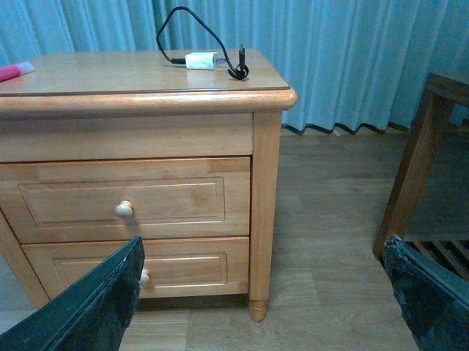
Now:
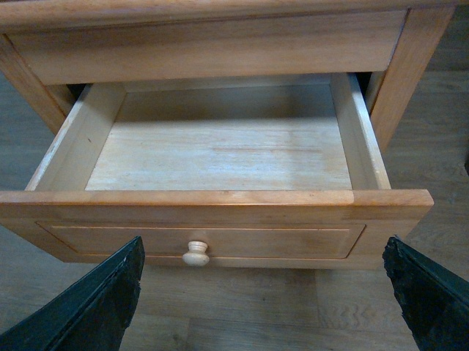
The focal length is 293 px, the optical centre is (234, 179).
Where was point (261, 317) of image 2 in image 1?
out of view
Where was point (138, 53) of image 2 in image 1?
[63, 139]
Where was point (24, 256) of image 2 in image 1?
out of view
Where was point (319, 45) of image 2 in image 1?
[199, 135]
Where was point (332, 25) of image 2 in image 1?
[204, 122]
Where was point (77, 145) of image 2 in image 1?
out of view
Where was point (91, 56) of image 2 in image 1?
[24, 140]
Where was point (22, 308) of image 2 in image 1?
out of view
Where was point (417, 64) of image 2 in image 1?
[272, 150]
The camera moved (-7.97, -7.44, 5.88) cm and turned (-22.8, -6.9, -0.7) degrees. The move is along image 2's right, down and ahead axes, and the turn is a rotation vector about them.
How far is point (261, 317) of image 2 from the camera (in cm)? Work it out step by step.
Match in image 1: out of view, so can't triangulate
Depth ≈ 52.8 cm
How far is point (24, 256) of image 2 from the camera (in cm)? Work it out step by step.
Match in image 1: out of view, so can't triangulate
Depth ≈ 64.6 cm
